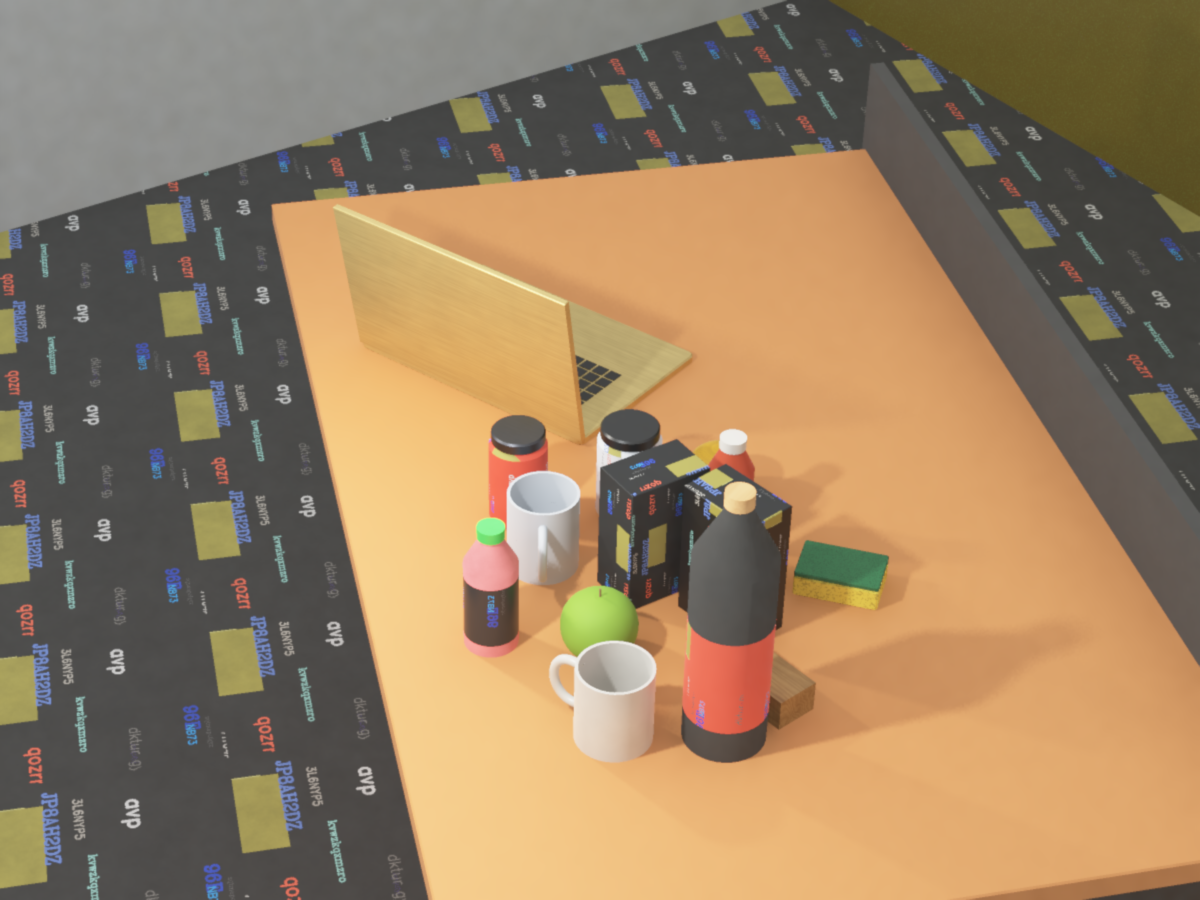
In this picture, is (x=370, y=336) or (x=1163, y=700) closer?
(x=1163, y=700)

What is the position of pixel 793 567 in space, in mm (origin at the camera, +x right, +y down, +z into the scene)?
(217, 132, 2705)

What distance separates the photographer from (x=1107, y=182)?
17.025 ft

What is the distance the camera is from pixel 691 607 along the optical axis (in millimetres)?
2363

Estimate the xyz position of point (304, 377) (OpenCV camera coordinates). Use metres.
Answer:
(-0.554, -0.136, 4.520)

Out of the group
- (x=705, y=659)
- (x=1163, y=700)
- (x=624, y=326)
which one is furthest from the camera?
(x=624, y=326)

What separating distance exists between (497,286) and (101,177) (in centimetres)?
242.2

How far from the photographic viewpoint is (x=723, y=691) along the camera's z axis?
238.9 cm

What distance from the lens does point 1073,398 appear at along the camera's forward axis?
2838mm

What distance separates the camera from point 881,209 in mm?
3356

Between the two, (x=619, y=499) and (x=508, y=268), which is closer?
(x=619, y=499)

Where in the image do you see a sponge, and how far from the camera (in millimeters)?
(840, 574), 2645 millimeters

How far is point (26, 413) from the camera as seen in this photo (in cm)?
440.6

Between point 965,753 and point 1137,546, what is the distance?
389 millimetres

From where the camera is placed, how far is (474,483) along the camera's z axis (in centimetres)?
281.9

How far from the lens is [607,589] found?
2547 mm

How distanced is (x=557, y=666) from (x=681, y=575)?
21.9 centimetres

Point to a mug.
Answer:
[610,699]

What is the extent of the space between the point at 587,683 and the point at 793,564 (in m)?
0.351
